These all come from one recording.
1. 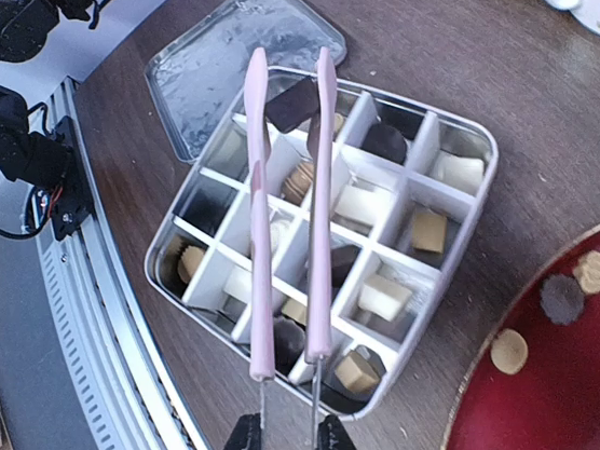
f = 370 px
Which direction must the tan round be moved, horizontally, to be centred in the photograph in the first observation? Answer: left
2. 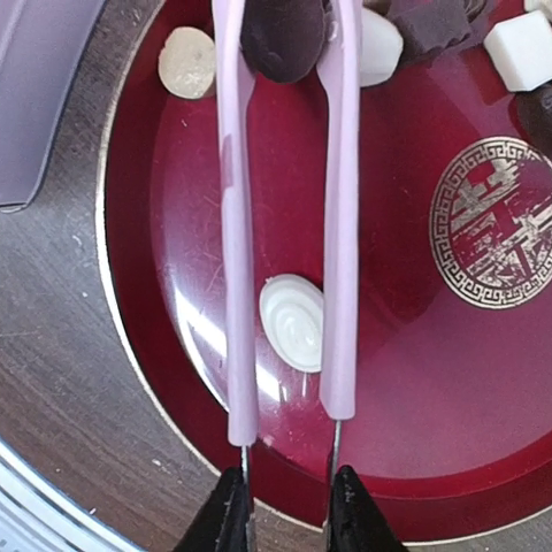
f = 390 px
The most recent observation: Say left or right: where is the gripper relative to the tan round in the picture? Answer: right
